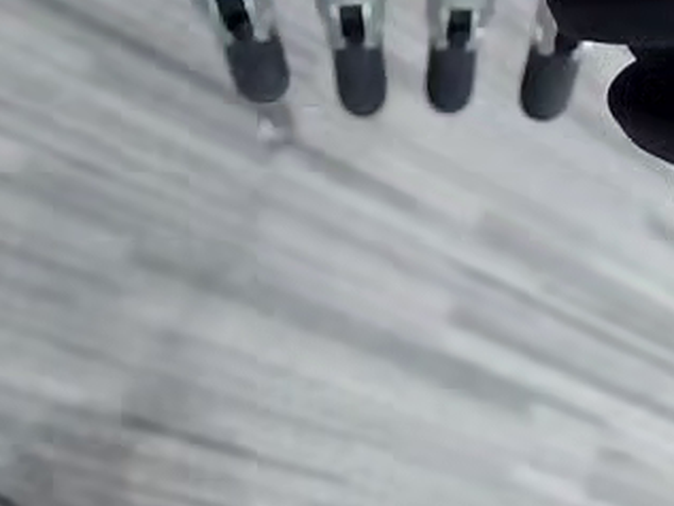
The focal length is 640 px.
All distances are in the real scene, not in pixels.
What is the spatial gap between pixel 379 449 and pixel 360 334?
11.0 cm

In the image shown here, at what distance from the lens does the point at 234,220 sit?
1.822 ft

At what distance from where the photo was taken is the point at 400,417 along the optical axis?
0.612 meters

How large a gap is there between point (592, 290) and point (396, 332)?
24.6 cm

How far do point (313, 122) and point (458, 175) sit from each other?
158 millimetres

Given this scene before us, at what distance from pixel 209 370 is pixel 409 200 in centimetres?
23.7

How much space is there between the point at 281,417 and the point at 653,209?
19.29 inches

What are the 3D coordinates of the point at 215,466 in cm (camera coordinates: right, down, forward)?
(-9.8, 17.7, 55.5)

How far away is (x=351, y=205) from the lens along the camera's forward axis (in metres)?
0.591

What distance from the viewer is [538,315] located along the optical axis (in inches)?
26.17

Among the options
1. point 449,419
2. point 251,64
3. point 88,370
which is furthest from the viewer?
point 449,419

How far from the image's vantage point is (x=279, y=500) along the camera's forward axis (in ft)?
1.880

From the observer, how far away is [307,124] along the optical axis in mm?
574

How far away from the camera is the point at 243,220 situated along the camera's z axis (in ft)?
1.831

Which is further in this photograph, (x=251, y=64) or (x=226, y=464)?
(x=226, y=464)

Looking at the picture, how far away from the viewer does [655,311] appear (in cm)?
72.4

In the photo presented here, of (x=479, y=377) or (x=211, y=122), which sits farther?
(x=479, y=377)

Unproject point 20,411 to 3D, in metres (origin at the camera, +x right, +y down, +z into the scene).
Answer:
(-0.230, 0.116, 0.507)

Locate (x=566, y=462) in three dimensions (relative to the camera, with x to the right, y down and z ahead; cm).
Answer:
(25.1, 22.8, 67.8)

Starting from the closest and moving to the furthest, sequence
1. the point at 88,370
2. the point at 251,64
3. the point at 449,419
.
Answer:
the point at 251,64
the point at 88,370
the point at 449,419

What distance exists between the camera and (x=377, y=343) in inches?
23.75

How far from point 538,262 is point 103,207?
42.5 cm
